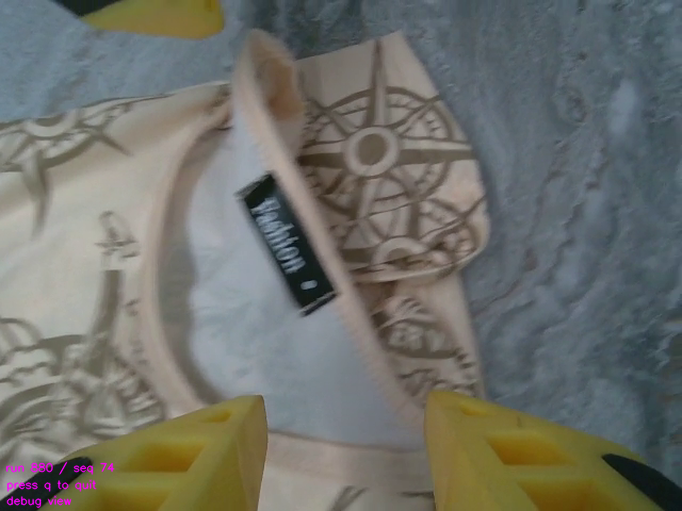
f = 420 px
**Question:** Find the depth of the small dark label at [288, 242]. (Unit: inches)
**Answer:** 5.7 in.

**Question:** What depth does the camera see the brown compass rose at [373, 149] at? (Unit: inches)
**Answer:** 7.0 in.

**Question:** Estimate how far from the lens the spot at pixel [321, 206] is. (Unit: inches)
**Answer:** 6.9 in.

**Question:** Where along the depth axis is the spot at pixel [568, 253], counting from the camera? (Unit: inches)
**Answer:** 7.4 in.

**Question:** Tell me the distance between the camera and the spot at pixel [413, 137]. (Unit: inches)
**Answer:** 6.9 in.

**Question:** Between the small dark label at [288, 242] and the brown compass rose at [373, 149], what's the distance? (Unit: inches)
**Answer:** 2.5 in.

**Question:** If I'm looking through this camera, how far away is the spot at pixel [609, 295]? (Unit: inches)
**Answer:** 7.2 in.

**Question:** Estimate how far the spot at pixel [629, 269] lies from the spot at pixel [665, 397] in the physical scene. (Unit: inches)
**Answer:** 2.2 in.

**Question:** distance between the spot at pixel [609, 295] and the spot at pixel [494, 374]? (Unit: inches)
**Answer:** 2.5 in.

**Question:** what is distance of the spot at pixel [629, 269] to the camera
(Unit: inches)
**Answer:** 7.3 in.

